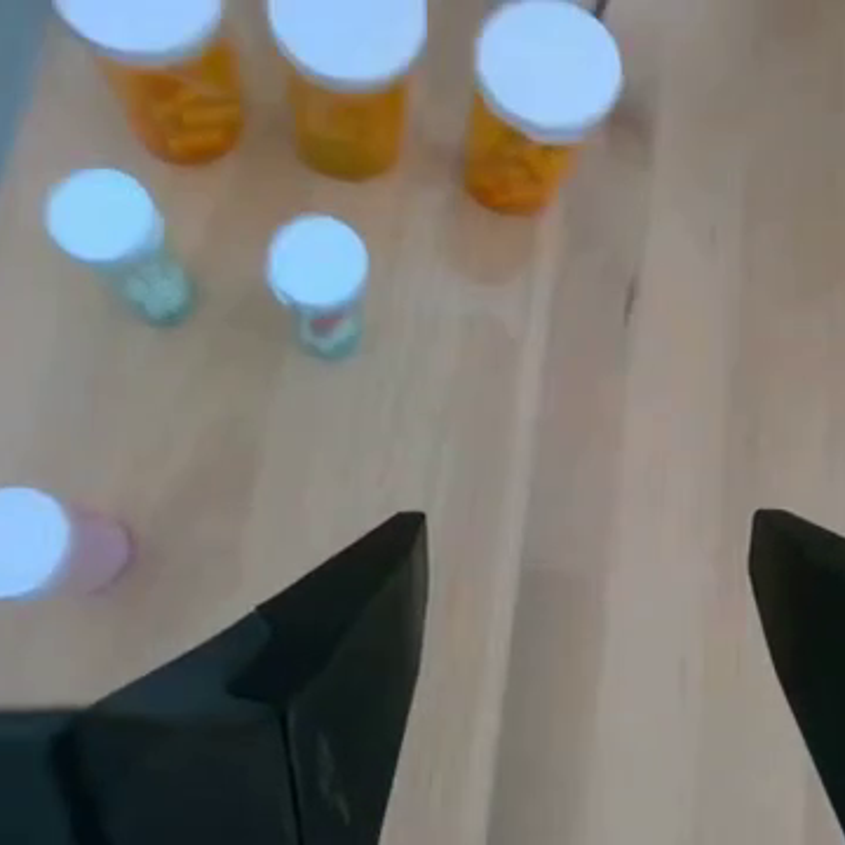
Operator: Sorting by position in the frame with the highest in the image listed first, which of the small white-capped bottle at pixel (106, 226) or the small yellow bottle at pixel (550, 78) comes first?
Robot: the small yellow bottle
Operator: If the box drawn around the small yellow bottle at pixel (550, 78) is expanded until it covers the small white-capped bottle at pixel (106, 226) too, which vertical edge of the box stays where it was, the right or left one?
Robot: right
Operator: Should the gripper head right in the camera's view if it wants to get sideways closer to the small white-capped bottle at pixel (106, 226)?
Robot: no
